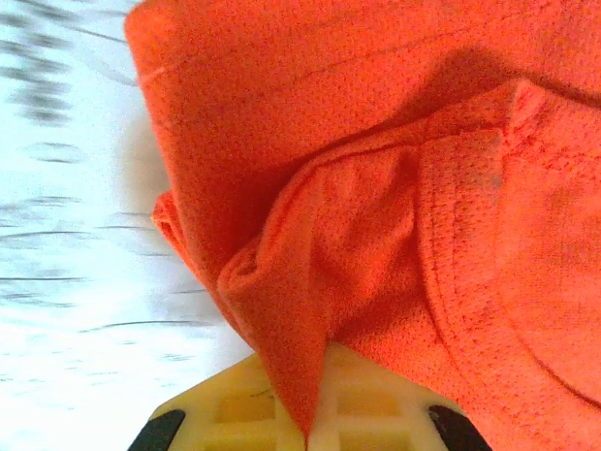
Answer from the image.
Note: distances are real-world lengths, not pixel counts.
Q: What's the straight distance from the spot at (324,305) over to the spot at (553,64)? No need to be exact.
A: 3 inches
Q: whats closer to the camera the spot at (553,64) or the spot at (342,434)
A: the spot at (342,434)
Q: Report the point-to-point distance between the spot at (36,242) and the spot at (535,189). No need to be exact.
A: 5 inches
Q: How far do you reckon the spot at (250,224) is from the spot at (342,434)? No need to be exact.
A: 2 inches
